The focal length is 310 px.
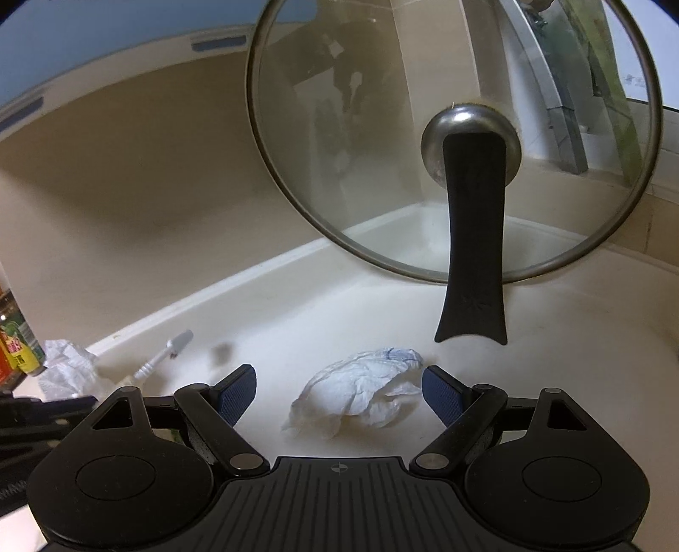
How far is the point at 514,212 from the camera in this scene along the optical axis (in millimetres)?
298

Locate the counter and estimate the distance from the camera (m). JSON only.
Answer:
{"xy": [573, 361], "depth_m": 0.185}

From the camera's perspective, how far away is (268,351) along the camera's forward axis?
273 mm

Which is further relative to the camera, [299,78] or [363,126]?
[363,126]

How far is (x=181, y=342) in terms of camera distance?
0.255m

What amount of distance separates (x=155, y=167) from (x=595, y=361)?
37.8cm

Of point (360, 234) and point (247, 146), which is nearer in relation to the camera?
point (247, 146)

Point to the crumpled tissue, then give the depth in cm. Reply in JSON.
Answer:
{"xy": [359, 393], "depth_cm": 17.0}

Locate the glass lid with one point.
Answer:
(425,149)

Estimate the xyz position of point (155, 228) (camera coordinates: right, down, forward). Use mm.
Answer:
(-150, -54, 229)

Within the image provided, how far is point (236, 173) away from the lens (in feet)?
0.836

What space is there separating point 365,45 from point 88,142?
0.298 metres

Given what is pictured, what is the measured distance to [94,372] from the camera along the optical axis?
0.180m

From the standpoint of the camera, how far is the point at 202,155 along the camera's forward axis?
9.11 inches

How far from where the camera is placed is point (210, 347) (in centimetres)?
27.5

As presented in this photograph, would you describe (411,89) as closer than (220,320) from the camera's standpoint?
No

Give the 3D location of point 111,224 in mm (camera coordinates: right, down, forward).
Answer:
(-181, -56, 205)

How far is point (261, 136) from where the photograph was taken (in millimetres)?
232

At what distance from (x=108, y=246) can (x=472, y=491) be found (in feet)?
0.908

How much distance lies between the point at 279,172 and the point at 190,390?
0.222m
